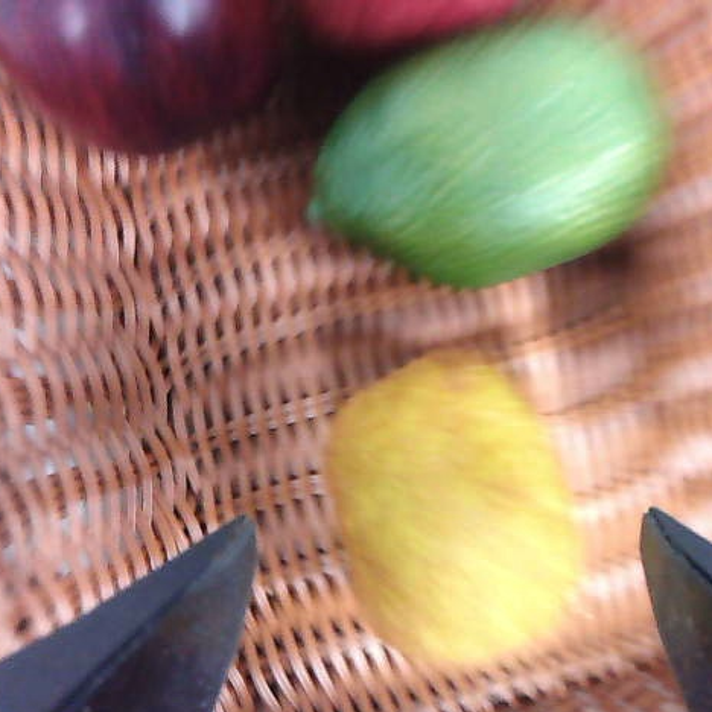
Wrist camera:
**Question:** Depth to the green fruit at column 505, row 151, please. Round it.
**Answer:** about 15 cm

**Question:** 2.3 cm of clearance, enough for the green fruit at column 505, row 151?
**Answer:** nope

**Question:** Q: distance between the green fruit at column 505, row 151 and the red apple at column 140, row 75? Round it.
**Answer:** about 8 cm

